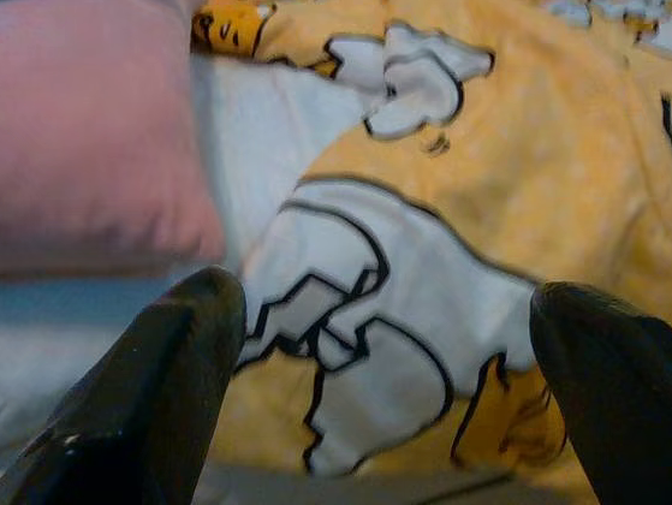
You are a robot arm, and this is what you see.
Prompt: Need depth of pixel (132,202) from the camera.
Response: Around 23.7 cm

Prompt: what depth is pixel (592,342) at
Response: Around 7.9 cm

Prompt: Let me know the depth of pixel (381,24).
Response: Around 49.4 cm

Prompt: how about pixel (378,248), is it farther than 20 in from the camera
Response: No

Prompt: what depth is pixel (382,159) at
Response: Around 35.8 cm

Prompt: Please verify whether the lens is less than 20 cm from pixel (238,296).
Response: Yes

